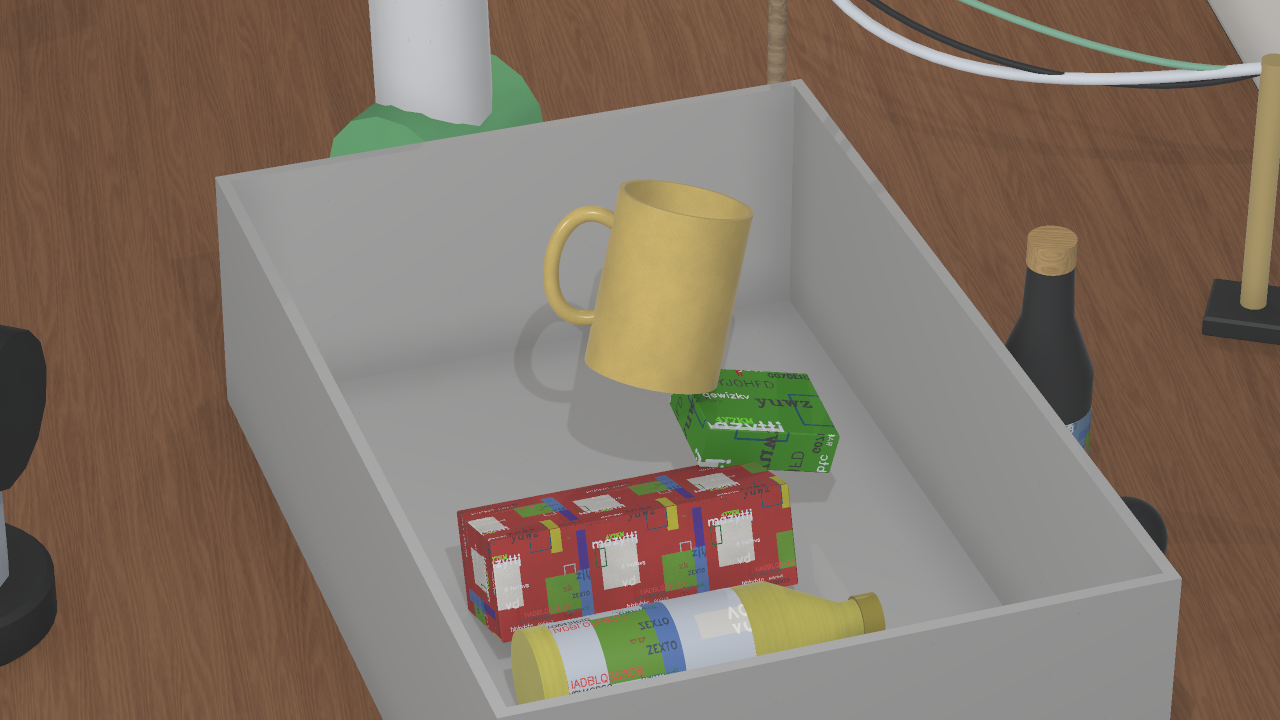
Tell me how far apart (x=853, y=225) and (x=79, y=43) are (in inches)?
29.11

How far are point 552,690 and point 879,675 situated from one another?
0.230 meters

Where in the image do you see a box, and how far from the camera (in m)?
(625, 544), 2.719 m

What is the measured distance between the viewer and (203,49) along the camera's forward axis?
11.091 ft

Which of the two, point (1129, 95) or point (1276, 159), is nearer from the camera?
point (1276, 159)

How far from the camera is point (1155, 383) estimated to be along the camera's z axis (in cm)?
300.0

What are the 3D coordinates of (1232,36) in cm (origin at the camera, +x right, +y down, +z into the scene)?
(45.0, -24.6, 343.7)

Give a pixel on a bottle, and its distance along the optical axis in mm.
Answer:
(680, 636), 2649 mm

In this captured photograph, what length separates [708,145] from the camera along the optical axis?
2.992 m

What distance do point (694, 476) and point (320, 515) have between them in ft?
0.756

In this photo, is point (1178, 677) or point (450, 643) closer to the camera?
point (450, 643)

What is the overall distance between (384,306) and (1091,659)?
25.33 inches

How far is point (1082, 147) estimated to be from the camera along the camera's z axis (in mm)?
3262

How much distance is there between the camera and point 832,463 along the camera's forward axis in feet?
9.561

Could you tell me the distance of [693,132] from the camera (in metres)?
2.983

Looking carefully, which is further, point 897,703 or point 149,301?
point 149,301

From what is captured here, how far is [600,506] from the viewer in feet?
8.984

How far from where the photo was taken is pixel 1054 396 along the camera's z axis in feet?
8.966

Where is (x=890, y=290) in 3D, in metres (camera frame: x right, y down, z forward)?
(0.159, -0.044, 2.880)
